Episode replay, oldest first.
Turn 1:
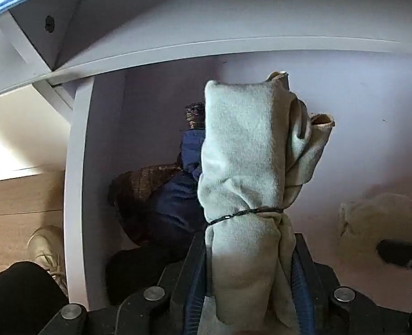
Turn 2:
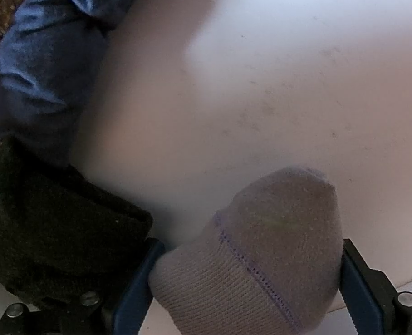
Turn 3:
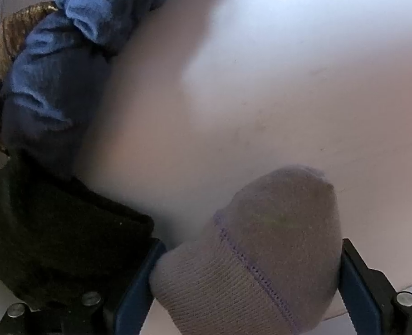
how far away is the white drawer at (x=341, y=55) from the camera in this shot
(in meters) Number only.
0.142
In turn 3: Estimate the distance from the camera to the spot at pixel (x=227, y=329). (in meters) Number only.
0.089
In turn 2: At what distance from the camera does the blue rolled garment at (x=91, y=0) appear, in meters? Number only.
0.087
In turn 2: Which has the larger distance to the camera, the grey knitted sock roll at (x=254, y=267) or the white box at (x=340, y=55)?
white box
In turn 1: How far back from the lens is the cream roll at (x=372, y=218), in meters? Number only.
0.260
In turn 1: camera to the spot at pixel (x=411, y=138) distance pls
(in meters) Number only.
0.288
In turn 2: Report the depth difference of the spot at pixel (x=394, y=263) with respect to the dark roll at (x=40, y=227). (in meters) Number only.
0.029
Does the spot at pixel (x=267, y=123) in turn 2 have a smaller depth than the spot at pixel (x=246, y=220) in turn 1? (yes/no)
no
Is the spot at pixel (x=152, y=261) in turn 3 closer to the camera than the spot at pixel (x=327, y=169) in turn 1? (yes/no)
yes
